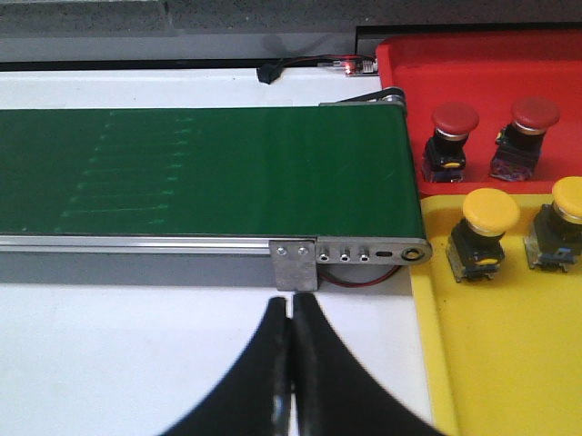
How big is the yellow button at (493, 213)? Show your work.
Actual size ≈ 3.6 cm
Opposite edges: (475, 189), (506, 230)
Size in the image = √((506 − 475)² + (230 − 189)²) = 51 px
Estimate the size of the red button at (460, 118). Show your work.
Actual size ≈ 3.7 cm
Opposite edges: (432, 118), (478, 118)
Size in the image = 478 − 432 = 46 px
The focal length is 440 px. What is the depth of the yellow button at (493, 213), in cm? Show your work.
Depth = focal length × actual size / size in the image = 440 × 3.6 / 51 = 31.1 cm
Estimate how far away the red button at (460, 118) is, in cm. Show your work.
Depth = focal length × actual size / size in the image = 440 × 3.7 / 46 = 35.4 cm
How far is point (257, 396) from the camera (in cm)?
7.1
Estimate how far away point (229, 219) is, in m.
0.331
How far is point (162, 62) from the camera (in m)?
0.594
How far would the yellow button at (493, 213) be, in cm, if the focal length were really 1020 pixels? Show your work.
Depth = focal length × actual size / size in the image = 1020 × 3.6 / 51 = 72.0 cm
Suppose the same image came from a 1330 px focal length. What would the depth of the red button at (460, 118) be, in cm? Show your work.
Depth = focal length × actual size / size in the image = 1330 × 3.7 / 46 = 107.0 cm
